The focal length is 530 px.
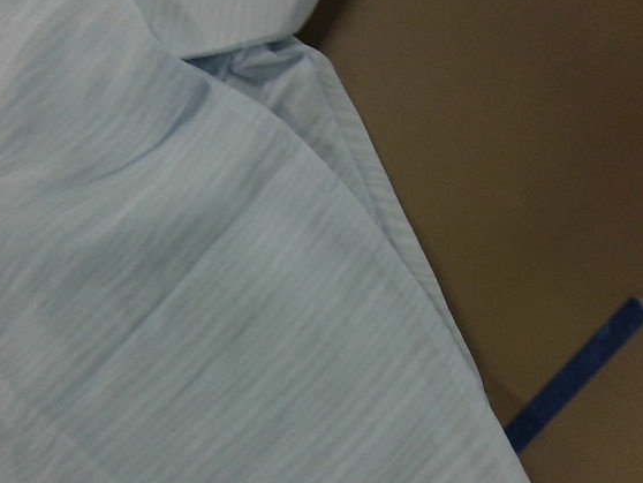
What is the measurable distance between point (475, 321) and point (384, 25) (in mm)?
125

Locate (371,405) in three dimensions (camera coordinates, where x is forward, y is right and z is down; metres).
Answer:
(0.202, 0.019, 0.062)

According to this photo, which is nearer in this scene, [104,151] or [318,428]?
[318,428]

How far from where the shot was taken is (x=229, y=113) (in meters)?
0.219

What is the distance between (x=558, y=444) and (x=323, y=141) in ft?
0.480

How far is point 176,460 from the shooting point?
0.209 meters

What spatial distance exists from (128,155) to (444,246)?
13.6 cm

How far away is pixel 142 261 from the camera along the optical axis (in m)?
0.217

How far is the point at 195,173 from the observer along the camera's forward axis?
0.219m

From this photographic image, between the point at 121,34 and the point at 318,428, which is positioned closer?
the point at 318,428

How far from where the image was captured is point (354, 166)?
21.6 centimetres

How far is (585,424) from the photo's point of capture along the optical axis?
0.645 ft

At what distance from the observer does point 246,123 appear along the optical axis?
0.217m

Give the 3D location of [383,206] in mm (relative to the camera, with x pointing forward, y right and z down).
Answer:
(213, 25, -14)

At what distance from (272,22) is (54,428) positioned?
18.5cm

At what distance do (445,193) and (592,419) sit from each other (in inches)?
3.94

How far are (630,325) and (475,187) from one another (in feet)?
0.251

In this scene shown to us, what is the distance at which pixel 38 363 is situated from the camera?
0.715 ft

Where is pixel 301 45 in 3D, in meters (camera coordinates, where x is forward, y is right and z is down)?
(0.216, -0.008, -0.079)

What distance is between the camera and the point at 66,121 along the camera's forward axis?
0.764 feet
